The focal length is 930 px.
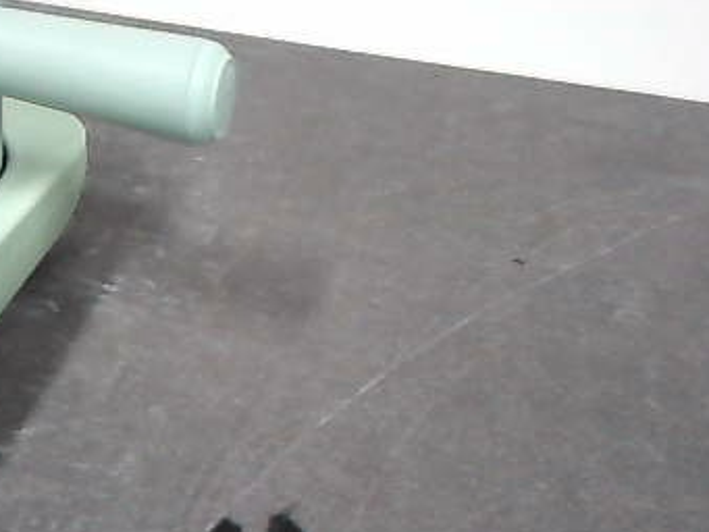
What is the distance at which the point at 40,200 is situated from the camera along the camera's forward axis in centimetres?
32.8

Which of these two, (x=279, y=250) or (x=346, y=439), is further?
(x=279, y=250)

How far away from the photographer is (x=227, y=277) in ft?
1.330

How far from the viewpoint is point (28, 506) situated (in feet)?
0.892

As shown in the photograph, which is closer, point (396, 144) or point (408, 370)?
point (408, 370)

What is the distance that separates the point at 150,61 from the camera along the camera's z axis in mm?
280

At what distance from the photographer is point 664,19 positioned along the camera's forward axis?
68.6 cm

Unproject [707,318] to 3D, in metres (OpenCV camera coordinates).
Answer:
(0.156, 0.024, 0.437)

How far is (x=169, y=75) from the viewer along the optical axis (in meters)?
0.278

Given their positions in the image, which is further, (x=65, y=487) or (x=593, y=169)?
(x=593, y=169)

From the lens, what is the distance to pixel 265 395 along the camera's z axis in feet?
1.108

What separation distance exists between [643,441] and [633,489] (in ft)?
0.096

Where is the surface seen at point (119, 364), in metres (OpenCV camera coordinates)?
(-0.087, 0.036, 0.339)

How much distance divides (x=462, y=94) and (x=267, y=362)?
35.8cm

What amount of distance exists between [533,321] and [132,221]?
188mm

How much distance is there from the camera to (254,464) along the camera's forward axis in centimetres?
30.5

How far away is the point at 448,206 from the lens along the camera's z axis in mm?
503

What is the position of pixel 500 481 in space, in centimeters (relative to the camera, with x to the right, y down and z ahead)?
(4.9, 7.3, 31.9)

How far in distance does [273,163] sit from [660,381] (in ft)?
0.774

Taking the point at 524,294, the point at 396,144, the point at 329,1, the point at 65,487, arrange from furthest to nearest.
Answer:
the point at 329,1, the point at 396,144, the point at 524,294, the point at 65,487

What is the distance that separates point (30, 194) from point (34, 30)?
65mm

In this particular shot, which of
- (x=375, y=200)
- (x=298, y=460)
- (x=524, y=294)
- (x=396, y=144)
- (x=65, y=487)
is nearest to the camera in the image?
(x=65, y=487)

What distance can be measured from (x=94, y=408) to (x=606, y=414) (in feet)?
0.622
